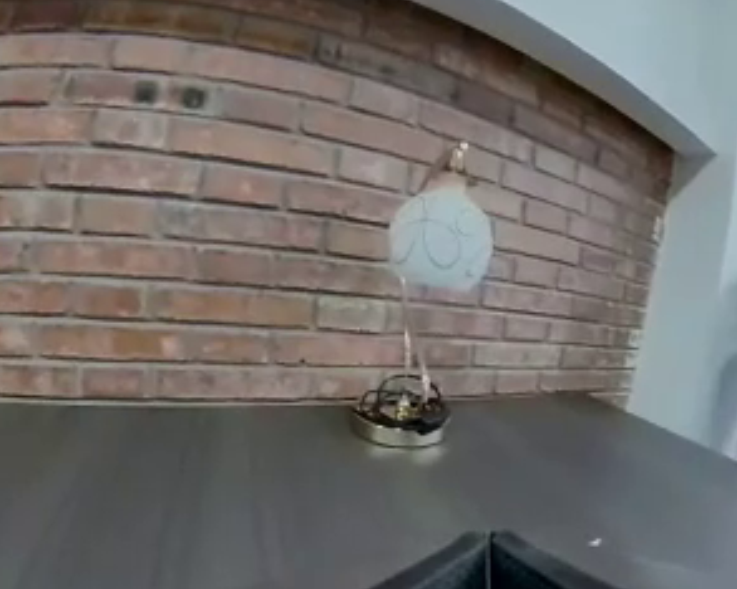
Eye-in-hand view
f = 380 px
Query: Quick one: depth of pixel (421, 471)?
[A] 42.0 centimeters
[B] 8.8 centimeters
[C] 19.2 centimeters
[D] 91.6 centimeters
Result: [A]
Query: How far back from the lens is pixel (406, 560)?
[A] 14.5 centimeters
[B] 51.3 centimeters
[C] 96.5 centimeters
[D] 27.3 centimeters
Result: [D]
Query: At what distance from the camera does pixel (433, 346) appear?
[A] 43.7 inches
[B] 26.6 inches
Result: [B]
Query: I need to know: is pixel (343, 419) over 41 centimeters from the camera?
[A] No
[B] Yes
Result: [B]
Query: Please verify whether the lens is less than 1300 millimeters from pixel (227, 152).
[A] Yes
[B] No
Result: [A]
